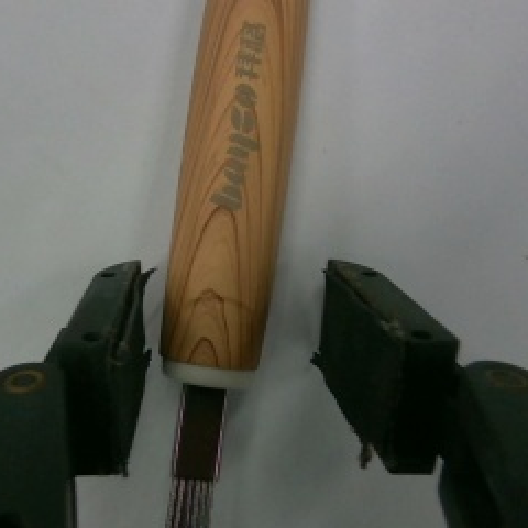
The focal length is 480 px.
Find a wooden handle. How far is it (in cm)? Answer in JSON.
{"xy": [251, 40], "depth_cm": 10.4}
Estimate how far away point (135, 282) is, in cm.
9.6
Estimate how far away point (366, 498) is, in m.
0.117
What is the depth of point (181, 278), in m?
0.105
